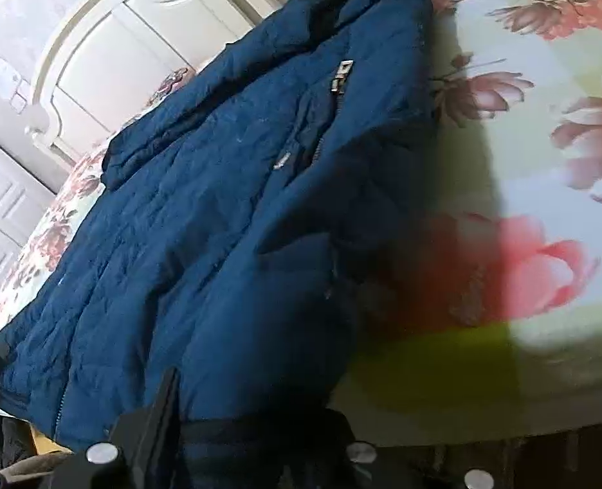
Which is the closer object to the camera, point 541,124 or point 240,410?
point 240,410

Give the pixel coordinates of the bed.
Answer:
[586, 180]

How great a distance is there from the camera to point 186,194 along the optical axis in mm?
287

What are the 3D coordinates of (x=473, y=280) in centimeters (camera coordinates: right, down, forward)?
(5.6, 1.0, 11.9)

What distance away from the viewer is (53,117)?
5.646ft

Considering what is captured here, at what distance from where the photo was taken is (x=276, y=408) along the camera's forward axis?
94 millimetres

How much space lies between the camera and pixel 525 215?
0.407 ft

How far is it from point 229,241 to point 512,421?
155 millimetres

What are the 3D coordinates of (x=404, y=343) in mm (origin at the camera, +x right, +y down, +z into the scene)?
(34, 30, 120)

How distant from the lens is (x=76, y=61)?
143.7cm

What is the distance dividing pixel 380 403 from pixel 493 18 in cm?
26.6

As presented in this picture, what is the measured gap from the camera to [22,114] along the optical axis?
5.837 feet

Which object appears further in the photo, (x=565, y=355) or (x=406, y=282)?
(x=406, y=282)

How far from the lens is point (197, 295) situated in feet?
0.62

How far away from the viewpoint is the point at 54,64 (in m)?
1.45

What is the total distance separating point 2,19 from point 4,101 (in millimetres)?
579

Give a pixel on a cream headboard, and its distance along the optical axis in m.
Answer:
[136,39], 1.342 m

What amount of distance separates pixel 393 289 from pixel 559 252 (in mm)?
60

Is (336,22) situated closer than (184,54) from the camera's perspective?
Yes
